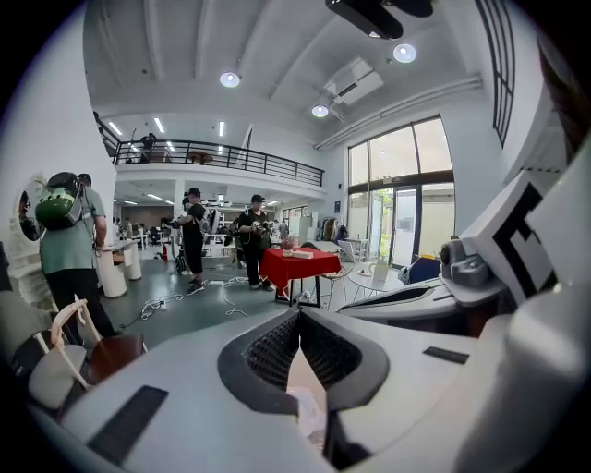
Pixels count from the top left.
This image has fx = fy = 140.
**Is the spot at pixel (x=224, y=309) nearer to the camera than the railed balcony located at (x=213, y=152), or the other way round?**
spot at pixel (x=224, y=309)

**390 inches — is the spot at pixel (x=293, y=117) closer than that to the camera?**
Yes

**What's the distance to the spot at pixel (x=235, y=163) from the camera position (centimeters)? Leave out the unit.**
404.9

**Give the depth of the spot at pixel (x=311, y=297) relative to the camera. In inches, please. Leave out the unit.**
79.7

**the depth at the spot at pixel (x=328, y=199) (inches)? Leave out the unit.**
225.8

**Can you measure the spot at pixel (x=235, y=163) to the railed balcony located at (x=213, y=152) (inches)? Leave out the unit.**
45.6

